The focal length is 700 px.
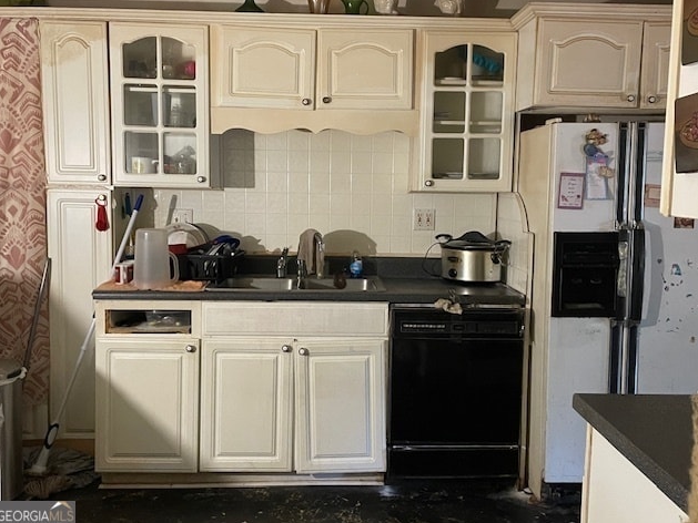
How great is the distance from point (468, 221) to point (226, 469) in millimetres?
1673

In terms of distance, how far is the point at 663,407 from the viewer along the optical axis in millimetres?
1438

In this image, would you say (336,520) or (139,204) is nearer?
(336,520)

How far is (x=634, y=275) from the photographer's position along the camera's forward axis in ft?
9.10

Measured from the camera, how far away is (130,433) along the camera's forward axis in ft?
9.72

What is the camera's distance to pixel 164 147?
10.5 feet

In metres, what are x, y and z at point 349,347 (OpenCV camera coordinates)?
(0.00, 0.37, 2.99)

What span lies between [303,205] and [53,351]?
4.48ft

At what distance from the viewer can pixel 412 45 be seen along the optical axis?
10.3 ft

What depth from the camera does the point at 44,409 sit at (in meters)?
3.27

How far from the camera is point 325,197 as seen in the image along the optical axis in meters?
3.56

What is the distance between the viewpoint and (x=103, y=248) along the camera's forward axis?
3.22 m

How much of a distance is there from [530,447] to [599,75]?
1595mm

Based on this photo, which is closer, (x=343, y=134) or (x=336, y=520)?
(x=336, y=520)

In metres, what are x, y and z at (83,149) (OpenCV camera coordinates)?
(-1.18, -0.50, 3.14)

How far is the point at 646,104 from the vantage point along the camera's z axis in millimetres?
2935

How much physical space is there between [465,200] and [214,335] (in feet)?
4.73

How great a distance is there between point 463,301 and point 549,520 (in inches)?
36.8

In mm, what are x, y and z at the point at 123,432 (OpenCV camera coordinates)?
(-948, 721, 2961)

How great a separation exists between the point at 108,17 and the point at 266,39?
701 mm
